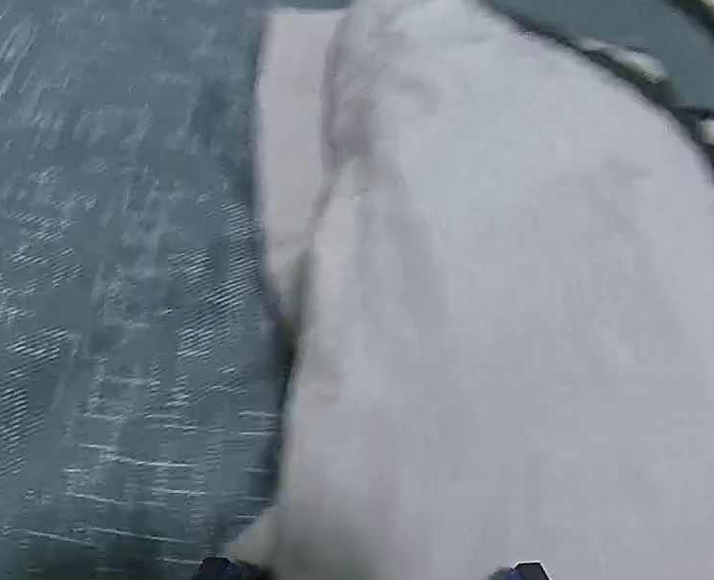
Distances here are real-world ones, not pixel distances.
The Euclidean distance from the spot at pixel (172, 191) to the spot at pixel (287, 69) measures 3 inches.
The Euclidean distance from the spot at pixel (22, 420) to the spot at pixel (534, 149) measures 7 inches.
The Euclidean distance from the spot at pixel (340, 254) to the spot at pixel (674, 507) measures 5 inches.
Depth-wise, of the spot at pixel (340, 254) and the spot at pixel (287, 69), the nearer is the spot at pixel (340, 254).
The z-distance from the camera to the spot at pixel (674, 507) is 6 inches.
